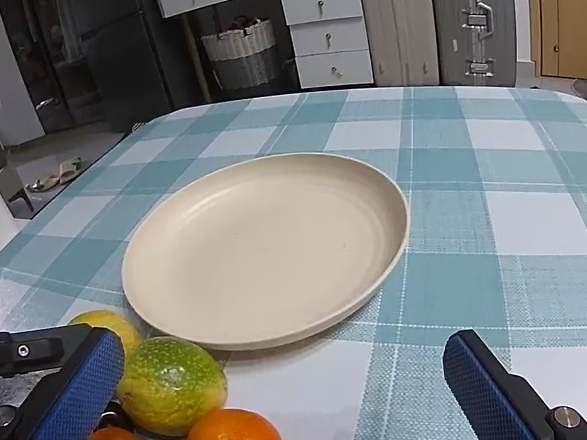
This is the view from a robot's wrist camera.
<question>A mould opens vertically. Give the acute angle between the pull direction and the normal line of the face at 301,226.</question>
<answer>1°.</answer>
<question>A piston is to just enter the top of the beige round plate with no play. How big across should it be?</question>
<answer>19.1 cm.</answer>
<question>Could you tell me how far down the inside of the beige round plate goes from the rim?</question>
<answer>2.3 cm.</answer>
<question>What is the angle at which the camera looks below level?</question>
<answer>34°.</answer>
